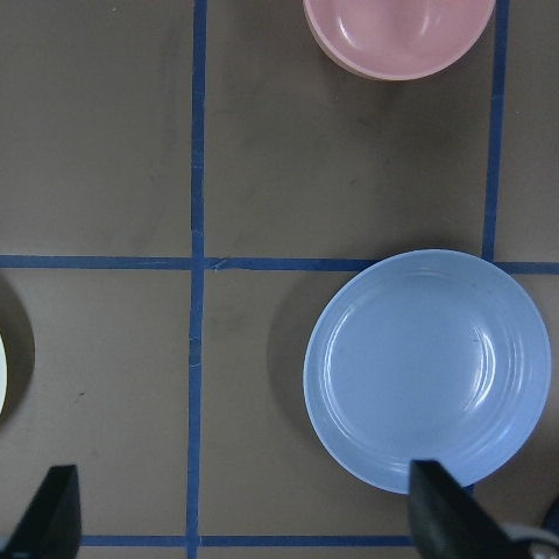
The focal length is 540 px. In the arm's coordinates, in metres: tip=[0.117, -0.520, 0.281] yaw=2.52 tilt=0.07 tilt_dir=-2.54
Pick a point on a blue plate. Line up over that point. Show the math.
Blue plate: at (425, 367)
Going straight down, the gripper lands at: (207, 333)
Offset right in the image ≈ 0.182 m
Offset up in the image ≈ -0.032 m
Image right, in the arm's axes = (cos(yaw), sin(yaw)) = (cos(2.52), sin(2.52)) = (-0.813, 0.582)
Image up, in the arm's axes = (-sin(yaw), cos(yaw)) = (-0.582, -0.813)
Move = offset right * image right + offset up * image up = 0.182 * (-0.813, 0.582) + (-0.032) * (-0.582, -0.813) = (-0.129, 0.132) m
New position = tip + move = (0.117, -0.520) + (-0.129, 0.132) = (-0.012, -0.388) m
Length of the move = sqrt((-0.129)^2 + 0.132^2) = 0.185 m
Already lined up (within 0.02 m)? 0.185 >= 0.02, so no
